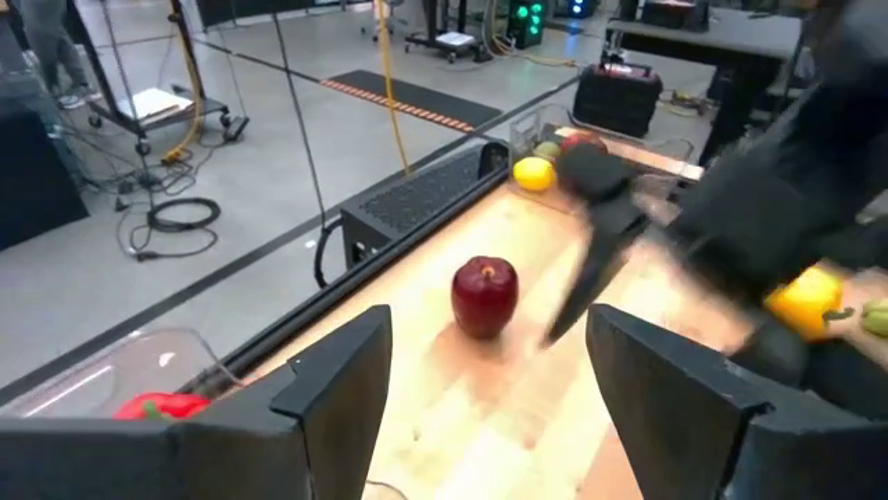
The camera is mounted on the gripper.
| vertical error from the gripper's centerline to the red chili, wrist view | Down: 150 mm |
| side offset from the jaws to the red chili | Left: 196 mm |
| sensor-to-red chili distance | 310 mm |
